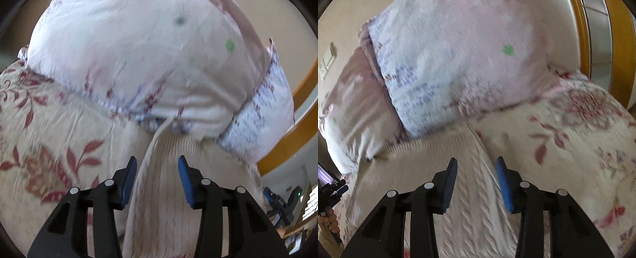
[INFO] closer to camera (pixel (x=560, y=111) vs the floral bedsheet located at (x=581, y=159)): floral bedsheet located at (x=581, y=159)
[INFO] range to pixel (x=490, y=191) (centimetres): 16.9
[INFO] pixel (x=457, y=130) depth (from camera) (centimetres): 29.5
[INFO] depth to pixel (x=379, y=76) (centimetres): 24.8
[INFO] pixel (x=524, y=167) observed depth (centimetres): 18.0
[INFO] foreground pick, pixel (x=388, y=98) vs pixel (x=583, y=175): pixel (x=583, y=175)
[INFO] distance between pixel (x=583, y=175) and the floral bedsheet located at (x=581, y=159) (centimetres): 2.7
